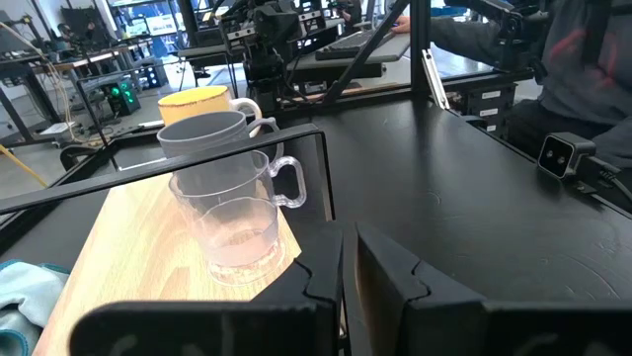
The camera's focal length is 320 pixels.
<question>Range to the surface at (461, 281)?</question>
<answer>27.1 centimeters</answer>
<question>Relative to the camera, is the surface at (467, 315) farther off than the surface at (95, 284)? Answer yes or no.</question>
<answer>no</answer>
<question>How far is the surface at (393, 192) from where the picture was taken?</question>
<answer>41.3 centimeters</answer>
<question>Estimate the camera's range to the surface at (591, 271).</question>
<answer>26.0 centimeters</answer>
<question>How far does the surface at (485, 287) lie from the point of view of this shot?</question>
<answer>26.2 centimeters</answer>
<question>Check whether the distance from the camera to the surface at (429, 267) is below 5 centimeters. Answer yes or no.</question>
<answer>no</answer>
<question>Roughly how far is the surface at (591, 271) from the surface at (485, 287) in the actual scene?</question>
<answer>8.7 centimeters</answer>
